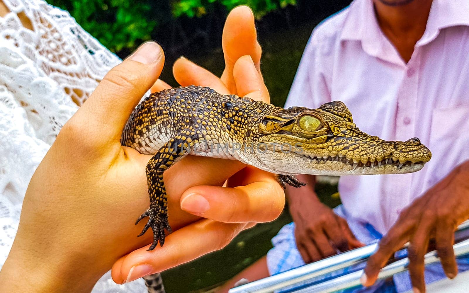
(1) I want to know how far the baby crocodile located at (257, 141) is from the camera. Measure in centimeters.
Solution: 19.8
